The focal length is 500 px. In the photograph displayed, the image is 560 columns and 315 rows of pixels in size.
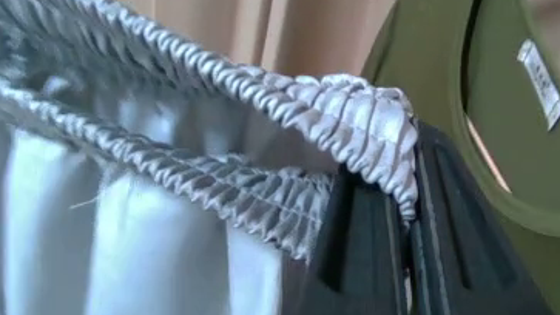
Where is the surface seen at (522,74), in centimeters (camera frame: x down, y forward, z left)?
(-5.3, 30.0, -15.5)

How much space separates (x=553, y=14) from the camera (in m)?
0.439

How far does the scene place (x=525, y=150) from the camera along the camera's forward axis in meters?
0.287

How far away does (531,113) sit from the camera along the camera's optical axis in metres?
0.285

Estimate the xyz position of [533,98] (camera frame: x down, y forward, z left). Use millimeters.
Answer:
(-37, 286, -154)

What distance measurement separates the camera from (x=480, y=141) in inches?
13.22

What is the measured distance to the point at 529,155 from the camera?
0.921ft

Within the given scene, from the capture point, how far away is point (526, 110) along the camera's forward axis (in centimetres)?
29.1

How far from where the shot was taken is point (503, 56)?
32.6 centimetres

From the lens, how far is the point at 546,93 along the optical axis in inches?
10.79

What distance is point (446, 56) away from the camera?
1.308 feet

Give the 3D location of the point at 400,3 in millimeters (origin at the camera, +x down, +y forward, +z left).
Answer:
(-171, 543, -134)
